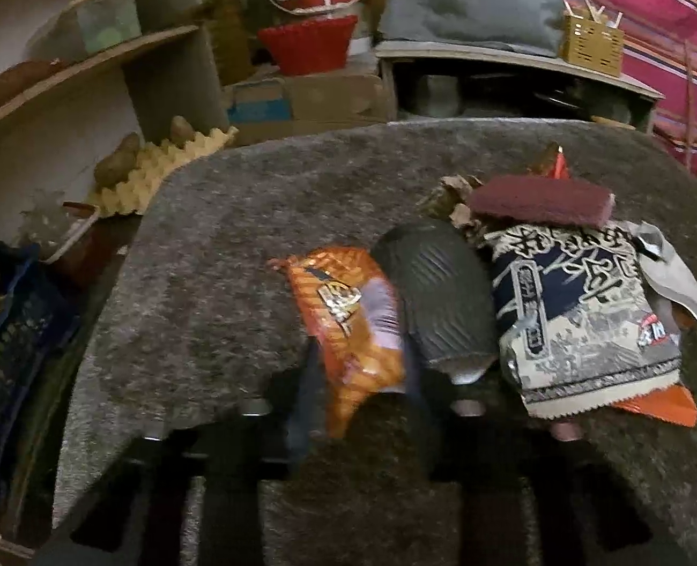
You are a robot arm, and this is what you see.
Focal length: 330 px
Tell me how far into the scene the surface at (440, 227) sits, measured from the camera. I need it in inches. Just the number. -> 6.5
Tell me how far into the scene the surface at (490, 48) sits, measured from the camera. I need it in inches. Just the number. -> 24.1
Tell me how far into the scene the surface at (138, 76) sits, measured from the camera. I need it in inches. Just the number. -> 22.0
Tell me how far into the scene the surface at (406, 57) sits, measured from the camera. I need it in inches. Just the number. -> 23.8
